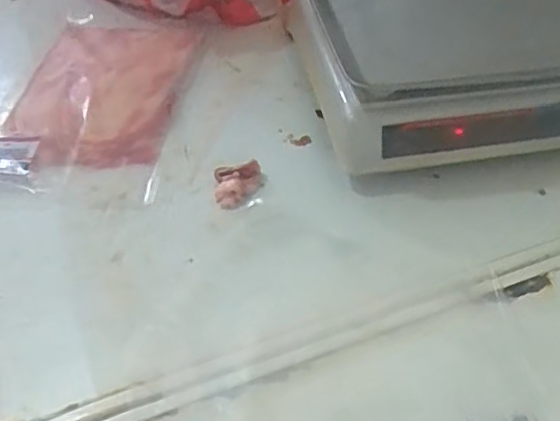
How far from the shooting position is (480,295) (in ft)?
1.677

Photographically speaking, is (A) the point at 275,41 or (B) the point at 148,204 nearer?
(B) the point at 148,204

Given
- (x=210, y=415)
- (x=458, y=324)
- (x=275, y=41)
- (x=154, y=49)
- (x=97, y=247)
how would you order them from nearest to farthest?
1. (x=210, y=415)
2. (x=458, y=324)
3. (x=97, y=247)
4. (x=154, y=49)
5. (x=275, y=41)

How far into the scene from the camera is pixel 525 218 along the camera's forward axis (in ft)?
1.862

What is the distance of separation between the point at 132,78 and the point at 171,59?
6.3 centimetres

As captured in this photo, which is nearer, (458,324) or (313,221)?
(458,324)

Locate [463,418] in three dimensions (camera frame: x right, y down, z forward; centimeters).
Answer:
(12.9, 14.6, 43.9)

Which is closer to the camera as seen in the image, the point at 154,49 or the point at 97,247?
the point at 97,247

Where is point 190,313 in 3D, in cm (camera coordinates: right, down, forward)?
(-7.2, 8.3, 50.4)

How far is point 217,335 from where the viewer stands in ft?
1.610

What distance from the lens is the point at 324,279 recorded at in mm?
526

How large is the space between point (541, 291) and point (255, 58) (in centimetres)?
42.9

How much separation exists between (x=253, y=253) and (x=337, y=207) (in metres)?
0.096

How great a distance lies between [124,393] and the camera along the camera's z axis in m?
0.461

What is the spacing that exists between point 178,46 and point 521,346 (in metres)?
0.492

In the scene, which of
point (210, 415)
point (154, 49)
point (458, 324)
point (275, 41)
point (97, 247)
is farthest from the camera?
point (275, 41)

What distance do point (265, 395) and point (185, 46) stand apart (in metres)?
0.437

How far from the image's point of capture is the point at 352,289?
0.520m

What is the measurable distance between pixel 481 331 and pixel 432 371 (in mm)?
56

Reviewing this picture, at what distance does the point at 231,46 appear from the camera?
2.487 ft

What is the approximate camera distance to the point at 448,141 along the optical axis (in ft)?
1.892

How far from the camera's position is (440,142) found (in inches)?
22.70

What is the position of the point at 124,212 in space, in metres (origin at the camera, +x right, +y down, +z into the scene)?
(-0.144, 0.002, 0.582)
